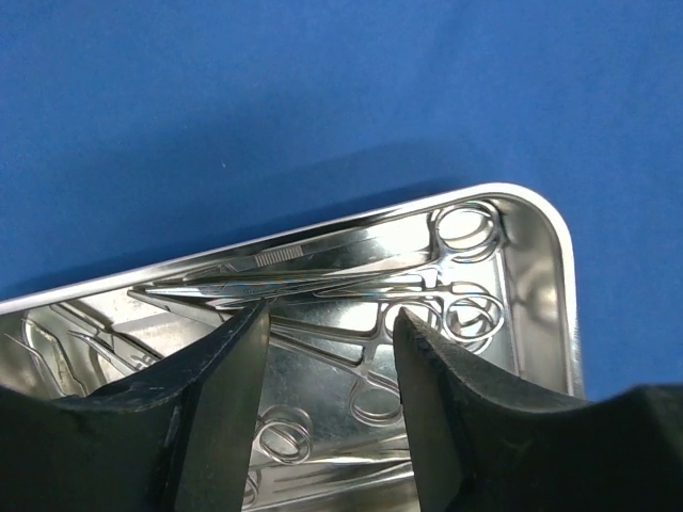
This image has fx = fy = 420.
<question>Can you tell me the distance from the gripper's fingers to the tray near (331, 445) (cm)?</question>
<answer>9.7</answer>
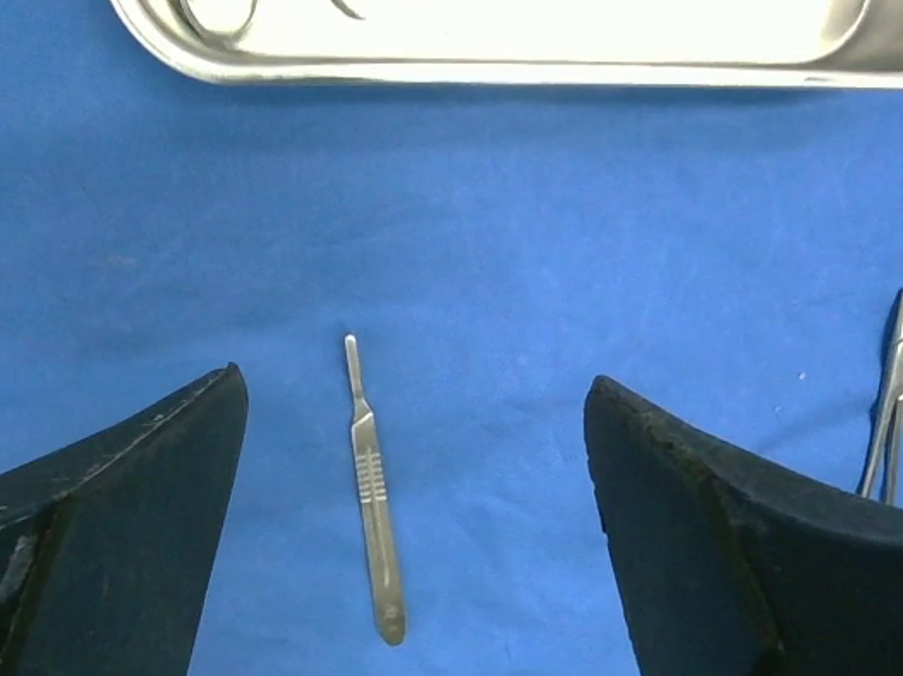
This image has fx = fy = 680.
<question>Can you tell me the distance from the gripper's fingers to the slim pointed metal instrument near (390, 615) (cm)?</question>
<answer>15.6</answer>
